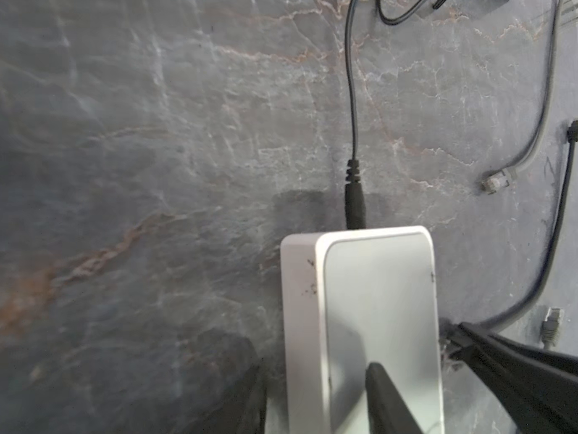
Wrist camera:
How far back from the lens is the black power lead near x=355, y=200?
114mm
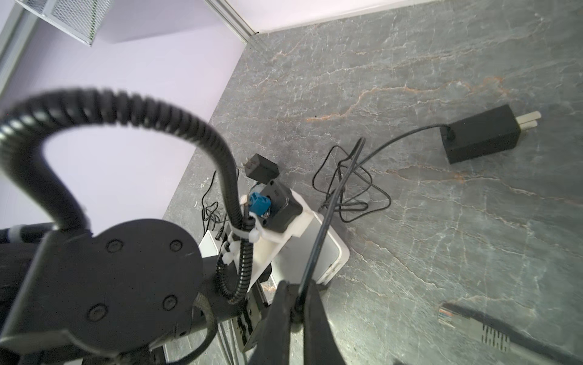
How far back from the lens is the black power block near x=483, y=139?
178mm
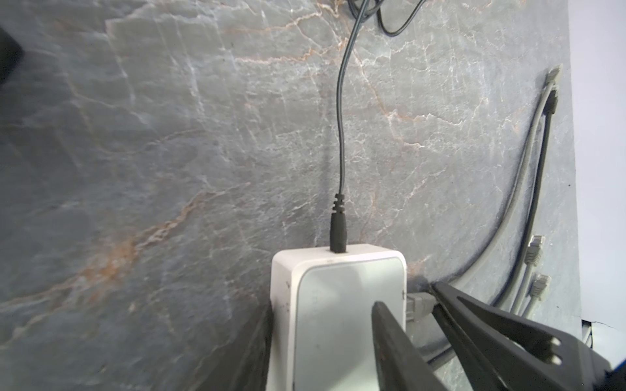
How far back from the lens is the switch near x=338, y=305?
90mm
